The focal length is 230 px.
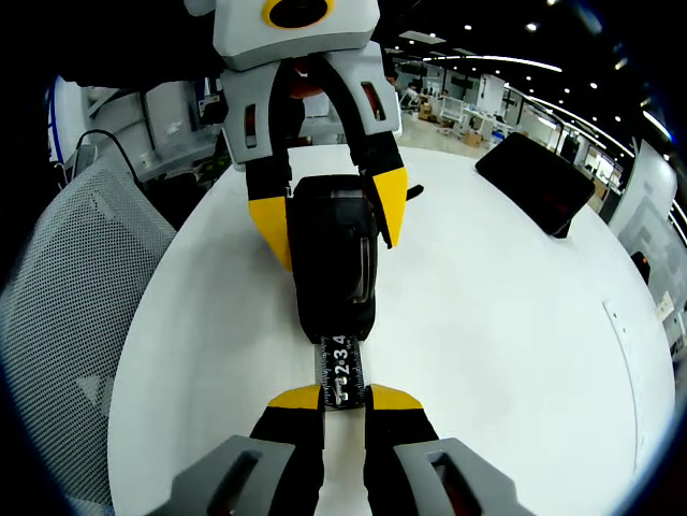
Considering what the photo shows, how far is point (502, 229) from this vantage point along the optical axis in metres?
0.228

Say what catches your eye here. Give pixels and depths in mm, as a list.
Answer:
- tape measure (334, 259): 111 mm

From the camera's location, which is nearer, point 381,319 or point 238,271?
point 381,319

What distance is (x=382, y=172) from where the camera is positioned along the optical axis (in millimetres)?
119

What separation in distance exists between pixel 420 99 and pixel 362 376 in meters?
4.968

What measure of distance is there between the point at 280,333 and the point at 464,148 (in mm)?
3546

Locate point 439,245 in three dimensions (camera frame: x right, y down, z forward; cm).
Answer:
(8.9, -2.5, 20.2)

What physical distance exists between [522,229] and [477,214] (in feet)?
0.244

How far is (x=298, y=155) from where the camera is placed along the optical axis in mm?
422

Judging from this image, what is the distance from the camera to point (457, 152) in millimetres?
2455

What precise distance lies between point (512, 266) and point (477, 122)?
408.1cm

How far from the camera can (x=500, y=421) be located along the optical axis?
101 mm

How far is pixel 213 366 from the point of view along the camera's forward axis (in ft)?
0.417

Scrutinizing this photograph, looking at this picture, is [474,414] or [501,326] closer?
[474,414]

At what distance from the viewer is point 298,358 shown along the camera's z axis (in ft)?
0.447

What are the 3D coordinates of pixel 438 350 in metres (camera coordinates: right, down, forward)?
(0.063, 0.053, 0.139)

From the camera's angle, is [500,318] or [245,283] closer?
[500,318]

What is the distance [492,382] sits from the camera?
0.121m
